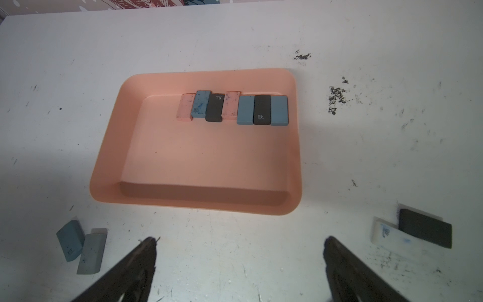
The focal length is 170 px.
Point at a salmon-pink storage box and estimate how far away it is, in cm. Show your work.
Pixel: (200, 164)
Opposite edges: (195, 72), (195, 208)
Apparent size = 208 - 72 = 136 px
Real size: about 18.9 cm
Distance from the camera = focal length * real size / apparent size = 170 * 18.9 / 136 = 23.6 cm
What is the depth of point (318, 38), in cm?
30.4
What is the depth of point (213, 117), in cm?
26.3
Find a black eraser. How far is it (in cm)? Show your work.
Pixel: (423, 227)
Opposite edges: (422, 239), (429, 217)
Apparent size = sqrt((429 - 422)^2 + (239 - 217)^2) = 23 px
Real size: about 2.5 cm
Distance from the camera = focal length * real size / apparent size = 170 * 2.5 / 23 = 18.5 cm
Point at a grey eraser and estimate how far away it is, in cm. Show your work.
Pixel: (94, 243)
Opposite edges: (82, 251), (102, 256)
Apparent size = sqrt((102 - 82)^2 + (256 - 251)^2) = 21 px
Real size: about 2.8 cm
Distance from the camera = focal length * real size / apparent size = 170 * 2.8 / 21 = 22.7 cm
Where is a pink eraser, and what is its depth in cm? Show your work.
Pixel: (232, 96)
Opposite edges: (228, 119), (232, 91)
Apparent size = sqrt((232 - 228)^2 + (119 - 91)^2) = 28 px
Real size: about 4.6 cm
Distance from the camera = focal length * real size / apparent size = 170 * 4.6 / 28 = 27.9 cm
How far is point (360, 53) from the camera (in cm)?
28.3
